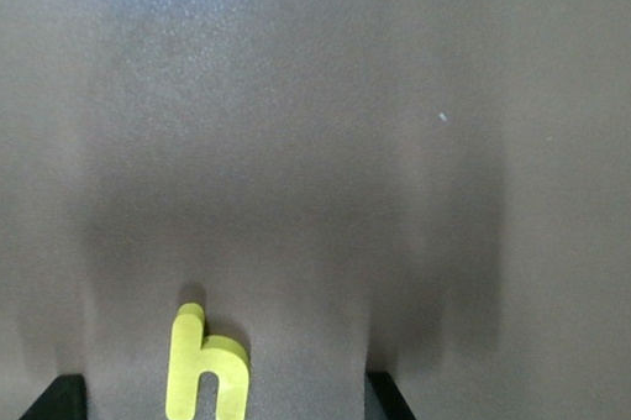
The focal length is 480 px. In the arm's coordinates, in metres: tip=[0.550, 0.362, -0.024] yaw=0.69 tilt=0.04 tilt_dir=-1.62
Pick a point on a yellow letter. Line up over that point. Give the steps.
Yellow letter: at (195, 356)
Spot straight below the gripper: (225, 381)
Error right in the image ≈ -0.005 m
Error up in the image ≈ 0.022 m
Image right, in the arm's axes = (cos(yaw), sin(yaw)) = (cos(0.69), sin(0.69)) = (0.771, 0.637)
Image up, in the arm's axes = (-sin(yaw), cos(yaw)) = (-0.637, 0.771)
Move = error right × image right + error up × image up = -0.005 × (0.771, 0.637) + 0.022 × (-0.637, 0.771) = (-0.018, 0.014) m
Goal = tip + move = (0.550, 0.362) + (-0.018, 0.014) = (0.532, 0.376) m
Distance to move = √((-0.018)² + 0.014²) = 0.023 m
Lined up before moving (within 0.02 m)? 0.023 ≥ 0.02, so no
